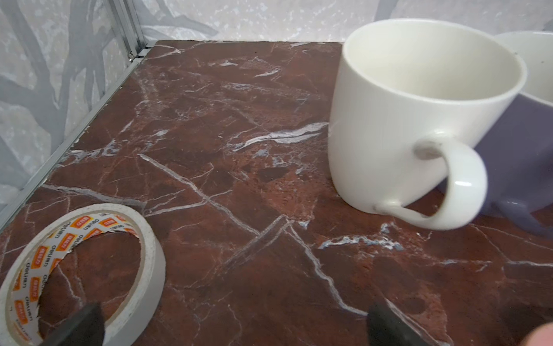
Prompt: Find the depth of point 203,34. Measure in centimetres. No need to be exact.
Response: Estimated at 42 cm.

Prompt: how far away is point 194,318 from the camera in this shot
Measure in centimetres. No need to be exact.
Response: Roughly 15 cm from the viewpoint.

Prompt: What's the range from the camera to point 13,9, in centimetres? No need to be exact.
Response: That's 24 cm.

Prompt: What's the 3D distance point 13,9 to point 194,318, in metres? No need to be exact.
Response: That's roughly 0.35 m.

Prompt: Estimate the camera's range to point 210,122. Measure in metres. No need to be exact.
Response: About 0.27 m from the camera.

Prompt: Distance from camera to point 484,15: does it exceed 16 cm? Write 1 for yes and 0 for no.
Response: 1

